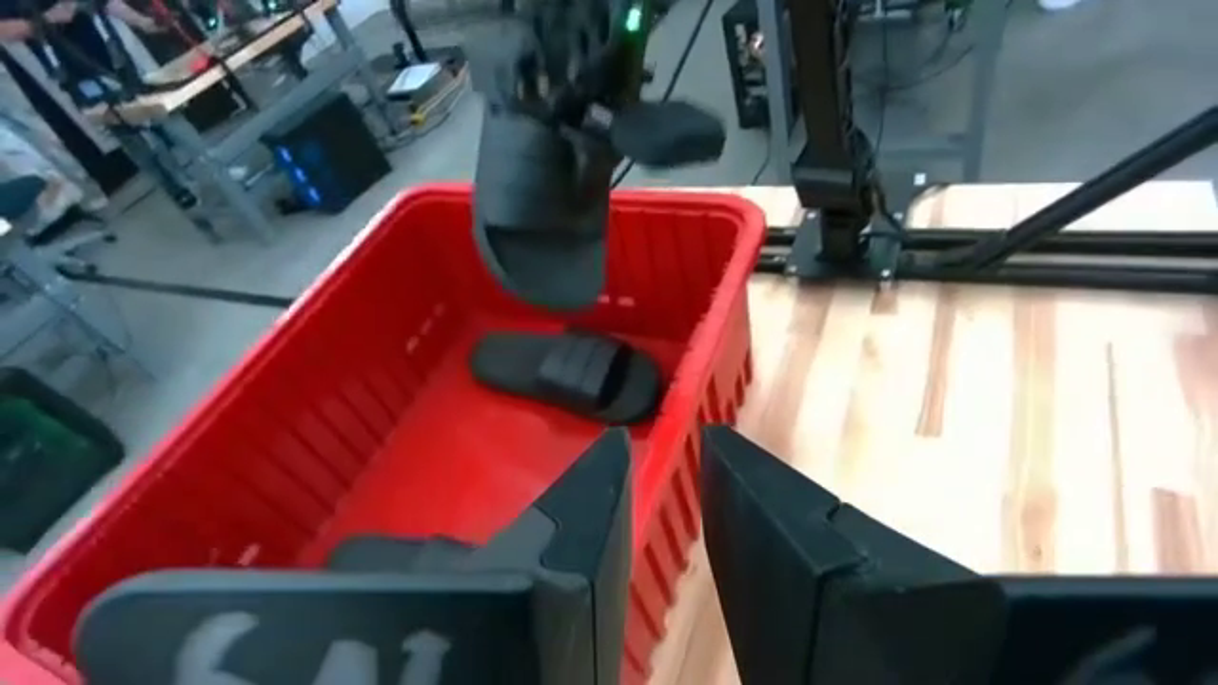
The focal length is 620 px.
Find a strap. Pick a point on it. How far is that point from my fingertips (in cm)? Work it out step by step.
Where the fingertips would meet: pixel (670, 456), depth: about 11.0 cm
Strap: pixel (585, 358), depth: about 69.9 cm
Ahead = object depth - fingertip depth = 69.9 - 11.0 = 58.9 cm
Right of the fingertips: about -4.2 cm
Down from the fingertips: about -0.7 cm
Straight-line distance = sqrt(ahead^2 + right^2 + down^2) = sqrt(58.9^2 + (-4.2)^2 + (-0.7)^2) = 59.1 cm
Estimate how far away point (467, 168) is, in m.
3.325
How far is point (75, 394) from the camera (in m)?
2.810
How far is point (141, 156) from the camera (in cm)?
328.9
